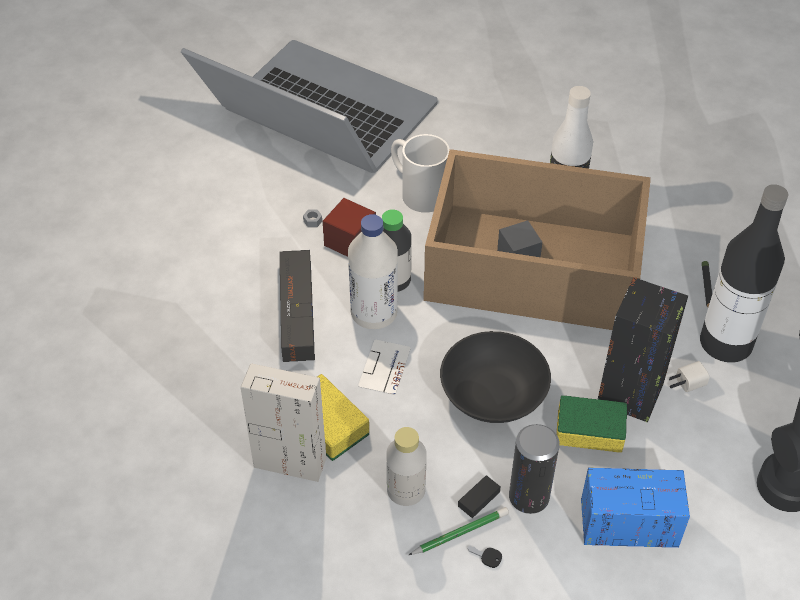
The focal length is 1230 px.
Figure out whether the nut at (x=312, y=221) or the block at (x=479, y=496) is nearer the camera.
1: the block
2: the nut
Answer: 1
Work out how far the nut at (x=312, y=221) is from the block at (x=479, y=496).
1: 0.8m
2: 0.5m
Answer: 2
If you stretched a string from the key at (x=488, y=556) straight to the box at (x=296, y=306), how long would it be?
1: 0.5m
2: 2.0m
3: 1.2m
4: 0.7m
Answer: 1
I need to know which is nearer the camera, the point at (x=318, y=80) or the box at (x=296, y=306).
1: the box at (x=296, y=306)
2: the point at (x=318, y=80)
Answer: 1
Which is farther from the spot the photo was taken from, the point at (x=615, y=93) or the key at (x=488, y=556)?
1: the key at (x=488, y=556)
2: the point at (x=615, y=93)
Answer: 2
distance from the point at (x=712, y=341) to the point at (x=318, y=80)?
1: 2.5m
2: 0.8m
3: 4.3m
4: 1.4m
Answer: 2
